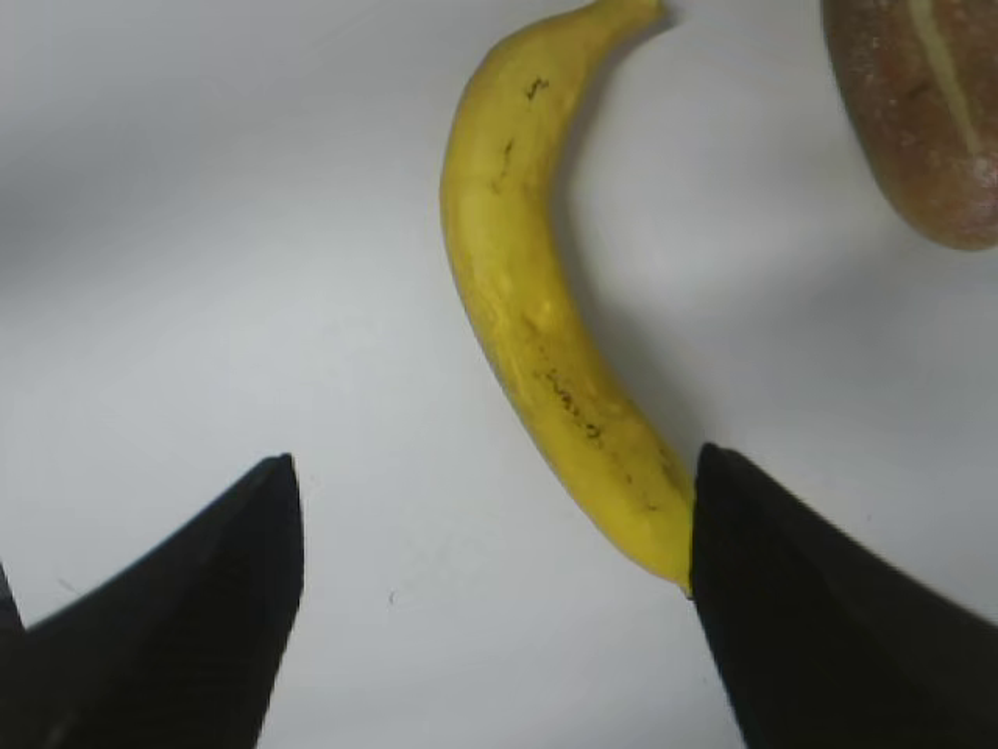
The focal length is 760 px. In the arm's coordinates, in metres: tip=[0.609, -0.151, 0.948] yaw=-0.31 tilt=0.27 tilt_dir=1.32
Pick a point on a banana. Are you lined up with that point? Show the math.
Banana: pixel (538, 312)
Spot straight below the gripper: (494, 368)
Error right in the picture: about 0.013 m
Error up in the picture: about 0.017 m
Picture right, in the arm's axes = (cos(yaw), sin(yaw)) = (cos(-0.31), sin(-0.31)) = (0.952, -0.305)
Picture up, in the arm's axes = (-sin(yaw), cos(yaw)) = (0.305, 0.952)
Move = error right * picture right + error up * picture up = 0.013 * (0.952, -0.305) + 0.017 * (0.305, 0.952) = (0.018, 0.012) m
Goal = tip + move = (0.609, -0.151) + (0.018, 0.012) = (0.627, -0.139) m
Length of the move = sqrt(0.018^2 + 0.012^2) = 0.022 m
Lined up (within 0.02 m)? 0.022 >= 0.02, so no
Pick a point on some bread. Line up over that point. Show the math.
Bread: pixel (920, 110)
Spot straight below the gripper: (494, 368)
Error right in the picture: about 0.117 m
Error up in the picture: about 0.074 m
Picture right, in the arm's axes = (cos(yaw), sin(yaw)) = (cos(-0.31), sin(-0.31)) = (0.952, -0.305)
Picture up, in the arm's axes = (-sin(yaw), cos(yaw)) = (0.305, 0.952)
Move = error right * picture right + error up * picture up = 0.117 * (0.952, -0.305) + 0.074 * (0.305, 0.952) = (0.134, 0.035) m
Goal = tip + move = (0.609, -0.151) + (0.134, 0.035) = (0.743, -0.116) m
Length of the move = sqrt(0.134^2 + 0.035^2) = 0.138 m
Lined up to begin with (within 0.02 m)? 0.138 >= 0.02, so no
